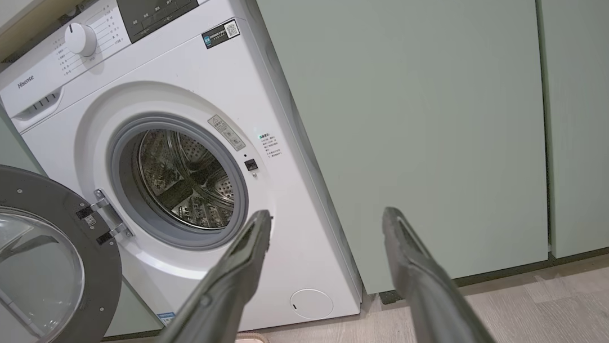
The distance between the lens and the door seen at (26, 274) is 56 centimeters.
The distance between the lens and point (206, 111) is 54 centimeters.
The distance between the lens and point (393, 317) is 67 centimeters.
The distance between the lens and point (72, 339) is 57 centimeters.
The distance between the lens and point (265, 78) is 49 centimeters.
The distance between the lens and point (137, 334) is 92 centimeters.
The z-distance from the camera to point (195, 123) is 56 centimeters.
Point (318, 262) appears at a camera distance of 63 centimeters.
